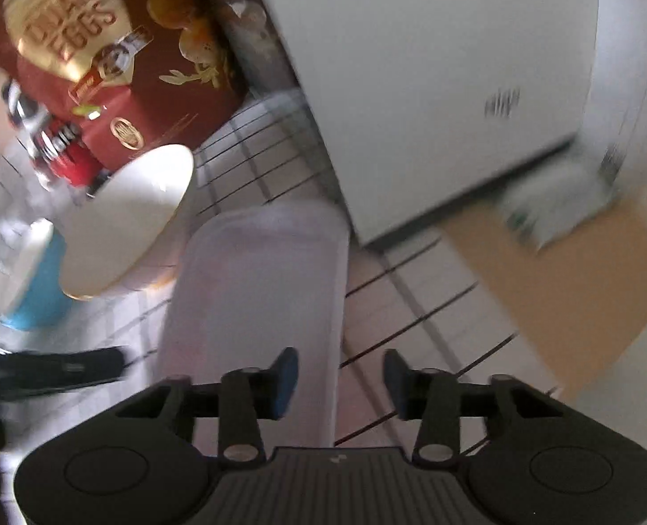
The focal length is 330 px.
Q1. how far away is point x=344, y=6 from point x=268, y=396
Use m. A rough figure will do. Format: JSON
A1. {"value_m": 0.12}

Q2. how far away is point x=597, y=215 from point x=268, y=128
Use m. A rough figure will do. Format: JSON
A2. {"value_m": 0.32}

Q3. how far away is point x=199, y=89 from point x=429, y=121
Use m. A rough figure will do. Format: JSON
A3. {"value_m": 0.31}

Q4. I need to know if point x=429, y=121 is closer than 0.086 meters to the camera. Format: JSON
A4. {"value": false}

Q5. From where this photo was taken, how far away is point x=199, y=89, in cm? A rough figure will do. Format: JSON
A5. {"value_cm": 32}

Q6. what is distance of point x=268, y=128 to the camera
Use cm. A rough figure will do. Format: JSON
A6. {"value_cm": 33}

